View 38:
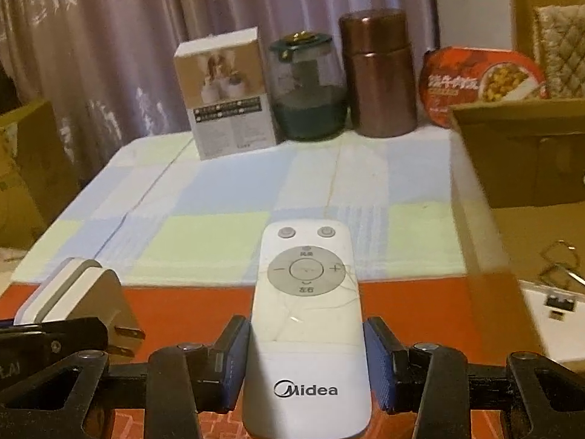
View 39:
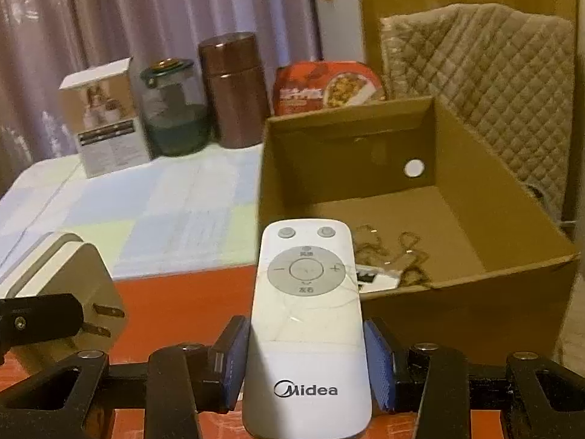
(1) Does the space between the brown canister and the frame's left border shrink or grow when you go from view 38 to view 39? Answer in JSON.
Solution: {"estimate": "shrink"}
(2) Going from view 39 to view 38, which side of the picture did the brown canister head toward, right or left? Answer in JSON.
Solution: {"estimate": "right"}
